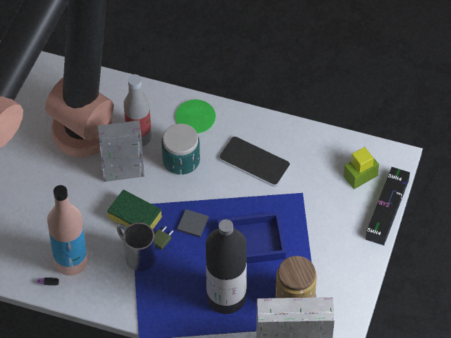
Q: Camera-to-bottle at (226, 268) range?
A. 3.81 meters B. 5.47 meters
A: A.
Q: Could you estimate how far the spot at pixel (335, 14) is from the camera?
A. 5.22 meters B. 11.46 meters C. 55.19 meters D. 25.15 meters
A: A.
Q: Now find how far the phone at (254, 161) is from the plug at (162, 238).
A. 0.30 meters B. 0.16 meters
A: A.
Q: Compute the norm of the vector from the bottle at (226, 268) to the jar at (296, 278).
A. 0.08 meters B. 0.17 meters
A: B.
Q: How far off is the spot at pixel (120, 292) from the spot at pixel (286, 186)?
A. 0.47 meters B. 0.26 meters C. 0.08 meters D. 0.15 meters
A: A.
